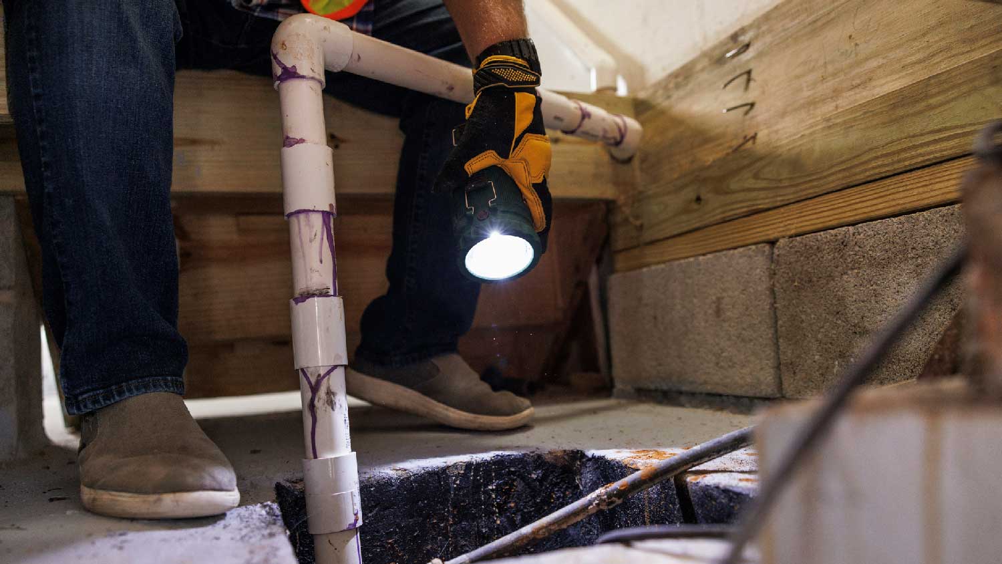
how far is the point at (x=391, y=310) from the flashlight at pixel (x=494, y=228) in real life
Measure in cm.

~38.5 centimeters

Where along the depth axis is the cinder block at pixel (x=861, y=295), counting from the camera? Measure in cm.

~99.1 centimeters

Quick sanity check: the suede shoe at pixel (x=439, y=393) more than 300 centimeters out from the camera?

no

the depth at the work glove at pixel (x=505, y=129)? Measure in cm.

~89.2 centimeters

